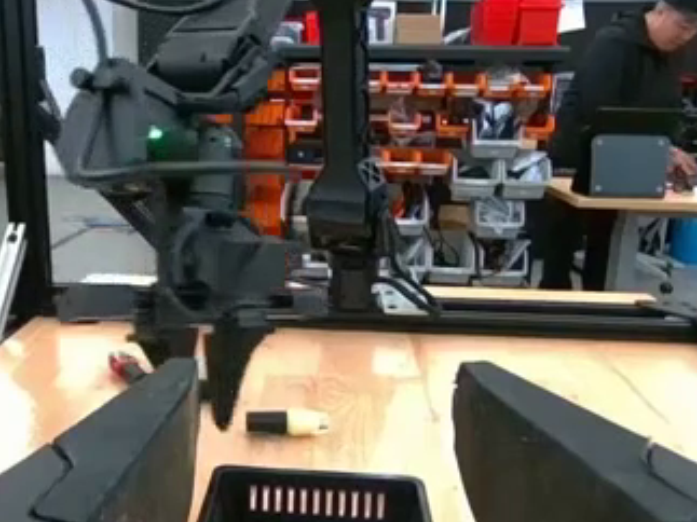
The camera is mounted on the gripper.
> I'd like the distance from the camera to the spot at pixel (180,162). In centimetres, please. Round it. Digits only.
40
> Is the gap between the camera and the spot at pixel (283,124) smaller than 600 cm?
yes
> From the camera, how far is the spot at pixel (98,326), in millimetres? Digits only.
751
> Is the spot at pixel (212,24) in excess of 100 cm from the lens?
no
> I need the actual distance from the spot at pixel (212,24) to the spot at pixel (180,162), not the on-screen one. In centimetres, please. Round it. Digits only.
12
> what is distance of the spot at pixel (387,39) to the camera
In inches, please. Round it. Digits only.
89
